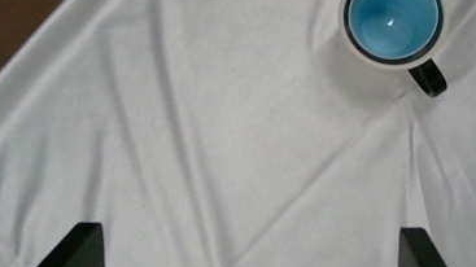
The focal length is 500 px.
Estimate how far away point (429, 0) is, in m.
0.433
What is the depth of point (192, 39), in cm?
54.8
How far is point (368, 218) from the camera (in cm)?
50.2
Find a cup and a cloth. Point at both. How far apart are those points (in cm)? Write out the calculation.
Cup: pixel (391, 22), depth ≈ 50.5 cm
Cloth: pixel (192, 109), depth ≈ 54.0 cm
Offset in the image plane ≈ 22.5 cm
Depth offset = 54.0 - 50.5 = 3.5 cm
Distance = sqrt(offset in the image plane^2 + depth offset^2) = sqrt(22.5^2 + 3.5^2) = 22.8 cm
